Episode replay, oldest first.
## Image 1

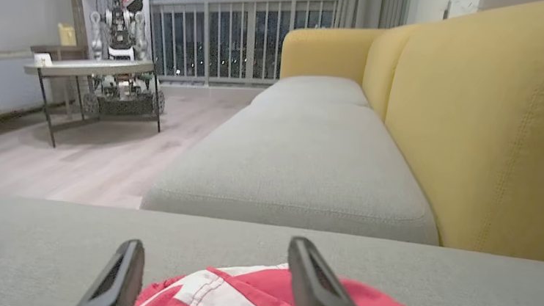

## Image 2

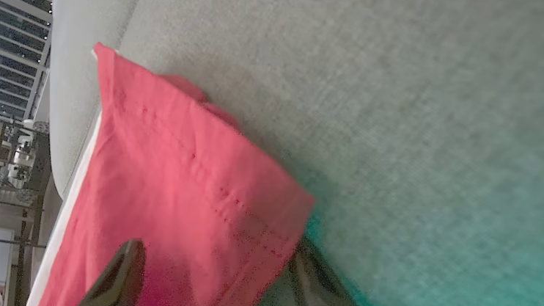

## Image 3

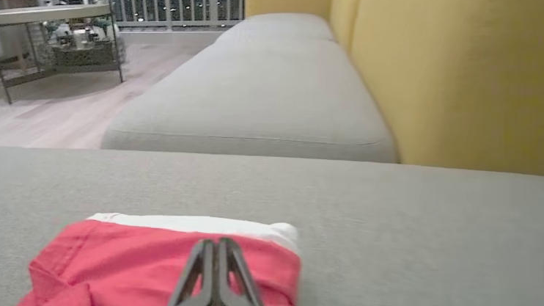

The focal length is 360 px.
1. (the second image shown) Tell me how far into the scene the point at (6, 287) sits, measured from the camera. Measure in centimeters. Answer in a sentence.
Looking through the camera, the point at (6, 287) is about 195 centimeters away.
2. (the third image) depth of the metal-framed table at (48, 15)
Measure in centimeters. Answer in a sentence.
The distance from the camera to the metal-framed table at (48, 15) is 175 centimeters.
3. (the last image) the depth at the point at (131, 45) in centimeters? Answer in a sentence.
Measured from the camera, the point at (131, 45) is 329 centimeters away.
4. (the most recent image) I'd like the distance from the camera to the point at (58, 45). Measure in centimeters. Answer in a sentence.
The point at (58, 45) lies at roughly 245 centimeters from the camera.
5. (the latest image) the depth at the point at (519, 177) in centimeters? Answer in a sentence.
The z-distance from the camera to the point at (519, 177) is 45 centimeters.
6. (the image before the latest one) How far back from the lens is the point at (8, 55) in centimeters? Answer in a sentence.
In camera coordinates, the point at (8, 55) has a depth of 291 centimeters.
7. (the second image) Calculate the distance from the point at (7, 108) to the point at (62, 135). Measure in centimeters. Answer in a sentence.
The point at (7, 108) and the point at (62, 135) sit about 334 centimeters from each other.
